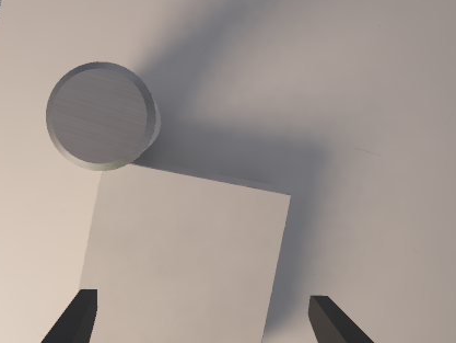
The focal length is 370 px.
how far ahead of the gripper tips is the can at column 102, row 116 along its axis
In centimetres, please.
About 7.3 centimetres.

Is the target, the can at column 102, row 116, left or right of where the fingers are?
Left.

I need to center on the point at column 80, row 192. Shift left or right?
Left.

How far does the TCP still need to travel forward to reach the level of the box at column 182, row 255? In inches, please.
About 5.6 inches.

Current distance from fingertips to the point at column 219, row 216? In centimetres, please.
About 15.6 centimetres.

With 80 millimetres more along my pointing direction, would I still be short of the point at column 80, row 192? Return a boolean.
True

